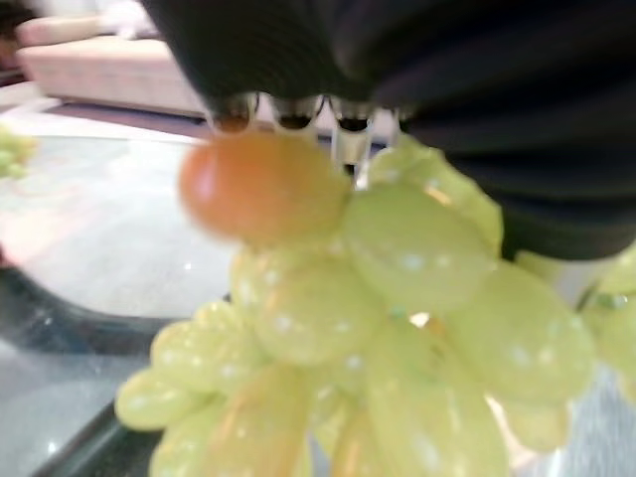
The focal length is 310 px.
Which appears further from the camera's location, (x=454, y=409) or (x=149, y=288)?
(x=149, y=288)

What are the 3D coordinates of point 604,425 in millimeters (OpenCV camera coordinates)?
(502, 304, 556)

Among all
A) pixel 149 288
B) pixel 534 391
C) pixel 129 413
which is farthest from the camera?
pixel 149 288

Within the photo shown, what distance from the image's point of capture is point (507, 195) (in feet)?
0.207

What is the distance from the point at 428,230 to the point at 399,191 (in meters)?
0.012

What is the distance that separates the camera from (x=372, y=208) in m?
0.072

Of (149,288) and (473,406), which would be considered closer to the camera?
(473,406)

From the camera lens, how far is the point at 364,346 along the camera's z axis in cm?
8.2

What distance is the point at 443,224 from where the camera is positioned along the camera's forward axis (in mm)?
70

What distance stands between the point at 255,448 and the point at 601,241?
0.080 metres

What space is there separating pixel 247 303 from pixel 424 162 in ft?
0.225

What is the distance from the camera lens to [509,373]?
68 millimetres

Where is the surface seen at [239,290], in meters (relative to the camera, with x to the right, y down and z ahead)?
(-0.025, 0.010, 0.092)

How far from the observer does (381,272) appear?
0.073m

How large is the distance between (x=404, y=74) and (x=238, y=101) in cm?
4.2

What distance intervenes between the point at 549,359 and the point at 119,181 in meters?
1.479

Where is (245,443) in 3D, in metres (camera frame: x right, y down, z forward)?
(-0.015, 0.036, 0.061)

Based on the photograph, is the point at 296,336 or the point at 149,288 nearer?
the point at 296,336

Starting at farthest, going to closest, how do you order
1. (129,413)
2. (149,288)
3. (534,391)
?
(149,288) > (129,413) > (534,391)

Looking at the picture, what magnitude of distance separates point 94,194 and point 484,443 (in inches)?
55.88

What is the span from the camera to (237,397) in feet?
0.268

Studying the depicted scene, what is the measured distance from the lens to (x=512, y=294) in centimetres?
7.1

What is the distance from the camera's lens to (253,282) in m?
0.086
